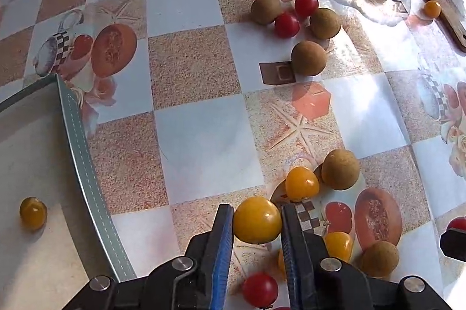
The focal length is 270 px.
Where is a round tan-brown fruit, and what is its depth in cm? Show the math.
Position in the image: (339, 168)
Opposite edges: (340, 149), (340, 190)
Apparent span = 190 − 149 = 41 px
True span ≈ 2.6 cm
Distance = focal length × true span / apparent span = 270 × 2.6 / 41 = 17.1 cm
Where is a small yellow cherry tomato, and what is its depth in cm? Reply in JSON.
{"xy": [256, 220], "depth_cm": 11.0}
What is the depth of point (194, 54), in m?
0.196
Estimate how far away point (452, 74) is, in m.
0.230
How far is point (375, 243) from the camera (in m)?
0.164
